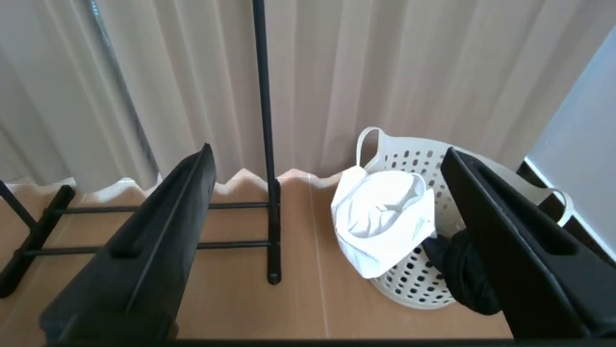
[request] From this vantage point, how far off is the spot at pixel x=565, y=92, in inches? Reply in plain English.
[reply] I'd say 39.5 in.
[request] How far back from the lens is the spot at pixel x=284, y=333, in inches? Reply in plain English.
[reply] Close to 31.8 in.
[request] What's the distance to the spot at pixel x=291, y=237 from the camera position, in inches? Reply in plain English.
[reply] About 40.5 in.
[request] How far from the spot at pixel x=284, y=211 is the spot at pixel x=325, y=39, in inches? Reply in plain English.
[reply] Roughly 22.7 in.
[request] Of the two, the spot at pixel x=325, y=39 and the spot at pixel x=443, y=287, which one is farther back? Reply in plain English.
[reply] The spot at pixel x=325, y=39 is farther.
